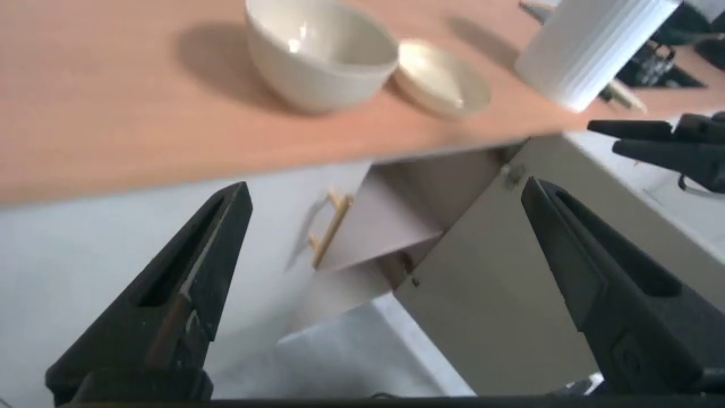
Which lies at the greater depth: the white ribbed canister at <589, 45> or the bowl at <323, 51>? Use a full sentence.
Answer: Comparing the white ribbed canister at <589, 45> with the bowl at <323, 51>, the object at greater depth is the white ribbed canister.
What distance separates the point at <645, 74> from the camera, in cm? Use a full sentence.
Answer: From the look of it, the point at <645, 74> is 99.5 centimetres from the camera.
camera to the point at <67, 210> distance pls
Report lengths in cm. Use a full sentence.
Answer: The camera is separated from the point at <67, 210> by 25.8 centimetres.
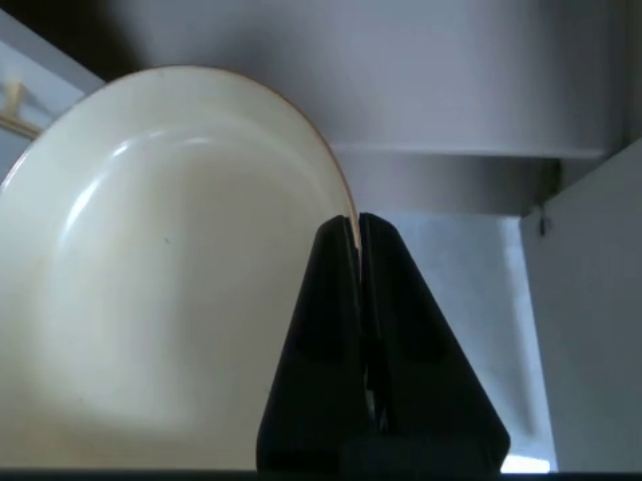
Which lies at the greater depth: the point at <528, 112> or the point at <446, 246>? Use a full sentence.
Answer: Comparing the point at <528, 112> with the point at <446, 246>, the object at greater depth is the point at <446, 246>.
What distance separates the point at <404, 47> from the camera, in cm? Use a full sentence.
Answer: From the look of it, the point at <404, 47> is 39.7 centimetres from the camera.
camera to the point at <339, 140> distance pls
Report lengths in cm. Use a full sentence.
Answer: The camera is separated from the point at <339, 140> by 40.9 centimetres.
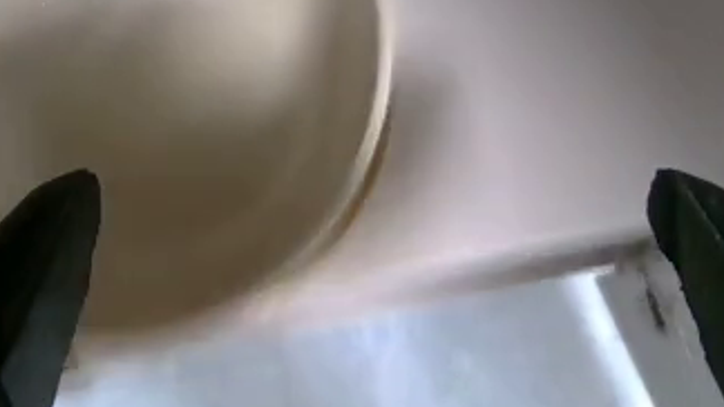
What distance separates the point at <515, 139> from the camera, in cm? Use a full sentence.
Answer: From the look of it, the point at <515, 139> is 22.4 centimetres from the camera.
camera to the point at <655, 153> distance pls
Report lengths in cm. Use a full sentence.
Answer: The camera is separated from the point at <655, 153> by 22.2 centimetres.
